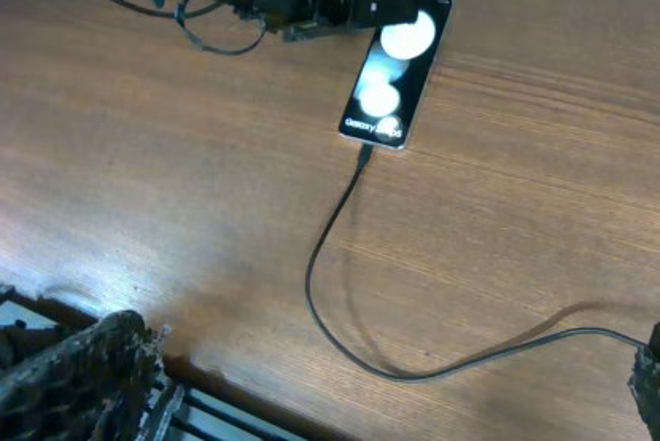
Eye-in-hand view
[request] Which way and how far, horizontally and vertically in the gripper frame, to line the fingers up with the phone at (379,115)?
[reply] Left: 24 millimetres, down: 102 millimetres
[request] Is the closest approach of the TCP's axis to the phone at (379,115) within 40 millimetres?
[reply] No
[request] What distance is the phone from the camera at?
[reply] 497 millimetres
